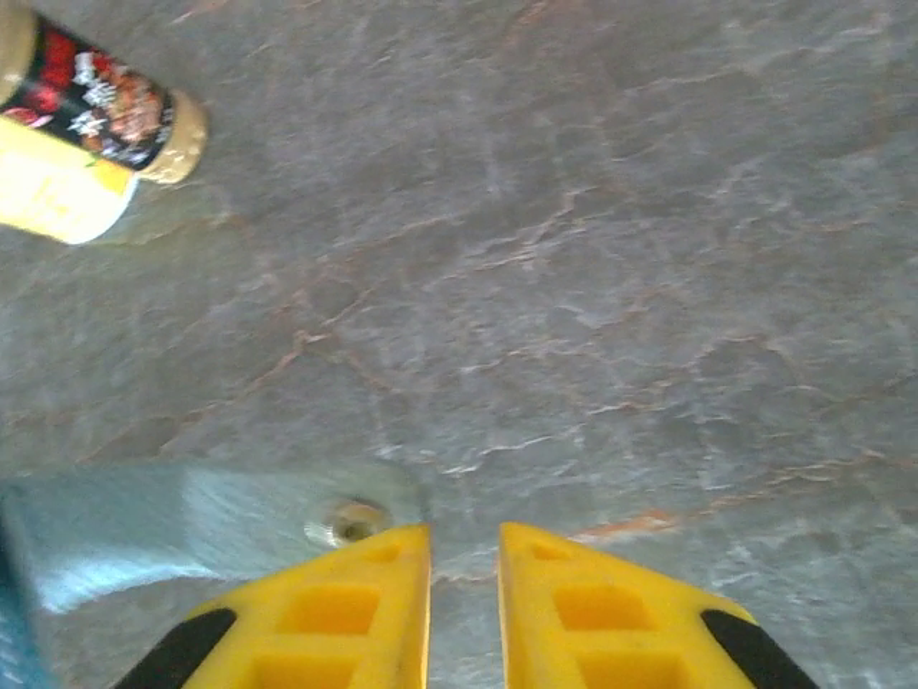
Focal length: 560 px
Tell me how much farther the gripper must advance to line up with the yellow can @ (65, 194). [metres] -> around 0.163 m
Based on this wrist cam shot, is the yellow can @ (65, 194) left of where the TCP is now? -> yes
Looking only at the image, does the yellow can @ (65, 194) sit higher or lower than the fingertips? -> higher
